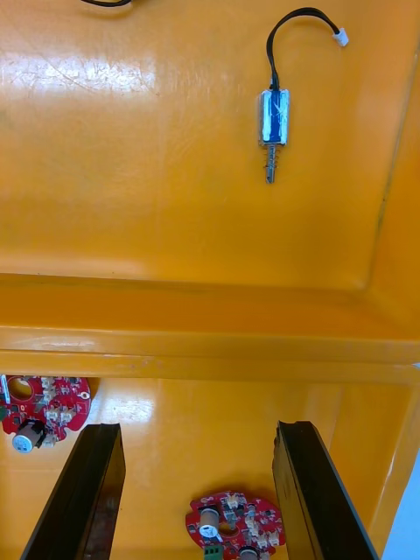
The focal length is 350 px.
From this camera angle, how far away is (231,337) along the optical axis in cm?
18.5

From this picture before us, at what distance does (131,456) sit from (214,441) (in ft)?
0.232

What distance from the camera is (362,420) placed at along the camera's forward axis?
0.819 ft

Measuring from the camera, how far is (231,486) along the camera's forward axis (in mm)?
302

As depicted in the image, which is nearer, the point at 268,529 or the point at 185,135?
the point at 185,135

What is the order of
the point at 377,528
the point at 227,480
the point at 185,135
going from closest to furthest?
the point at 185,135 → the point at 377,528 → the point at 227,480

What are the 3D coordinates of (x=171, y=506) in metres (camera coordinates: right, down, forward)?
(-0.027, 0.211, 0.306)

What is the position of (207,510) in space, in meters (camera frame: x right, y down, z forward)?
(0.005, 0.208, 0.296)

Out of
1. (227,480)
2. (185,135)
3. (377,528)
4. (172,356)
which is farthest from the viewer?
(227,480)

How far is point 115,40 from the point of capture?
196mm

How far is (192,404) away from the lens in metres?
0.273

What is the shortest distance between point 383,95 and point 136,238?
0.181m

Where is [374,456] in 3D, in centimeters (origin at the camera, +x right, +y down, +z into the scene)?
(11.9, 12.8, 23.5)

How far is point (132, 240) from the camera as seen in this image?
9.12 inches

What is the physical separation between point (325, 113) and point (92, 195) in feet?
0.514

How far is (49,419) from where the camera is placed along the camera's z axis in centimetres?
25.5

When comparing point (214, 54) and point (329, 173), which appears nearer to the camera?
point (214, 54)

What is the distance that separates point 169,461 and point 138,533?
90mm

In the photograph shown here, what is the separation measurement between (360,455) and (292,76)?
265 millimetres

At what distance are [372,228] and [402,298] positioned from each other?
53mm

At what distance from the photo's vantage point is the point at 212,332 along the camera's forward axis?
184 millimetres

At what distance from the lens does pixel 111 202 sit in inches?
8.81
